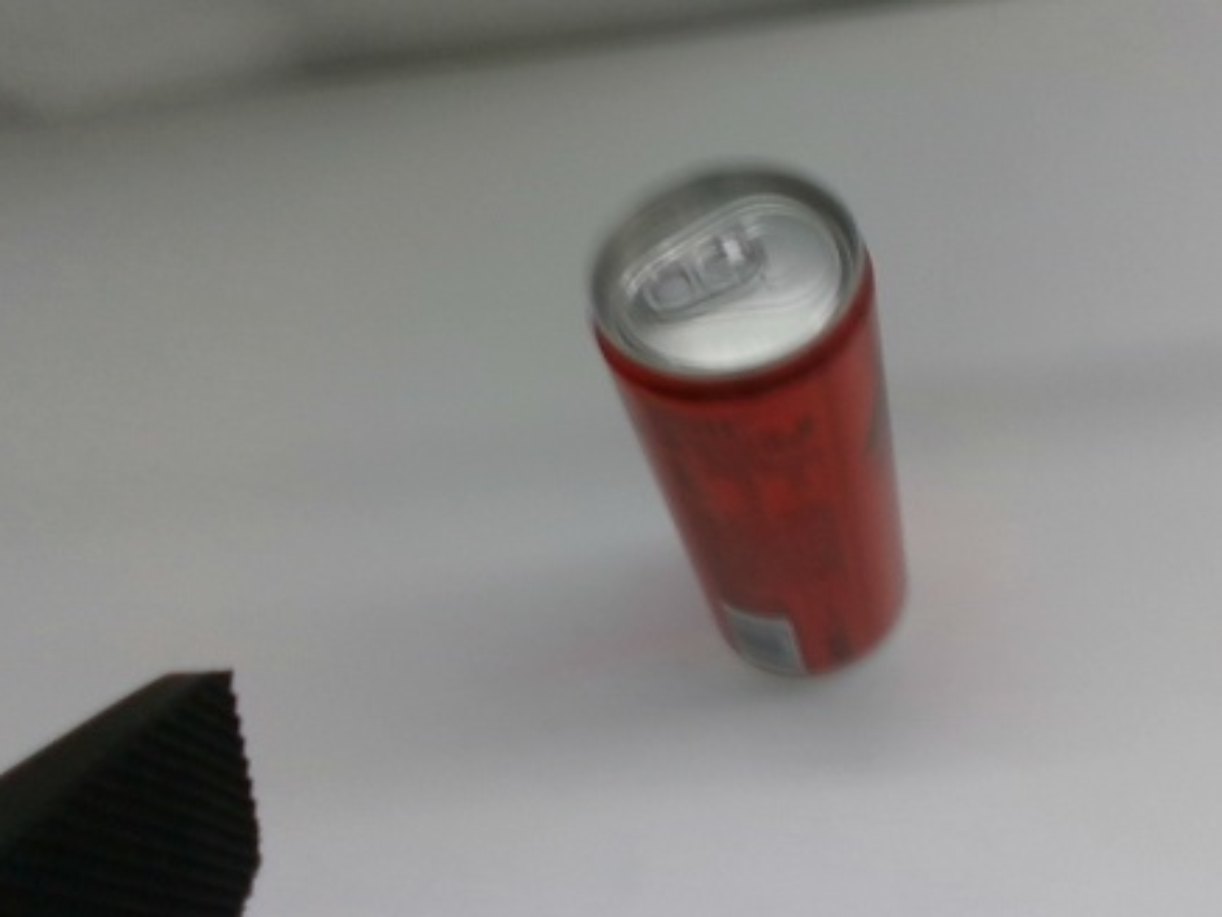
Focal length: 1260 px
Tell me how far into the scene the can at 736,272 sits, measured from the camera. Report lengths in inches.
Roughly 9.5 in from the viewpoint.

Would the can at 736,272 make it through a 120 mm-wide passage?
Yes

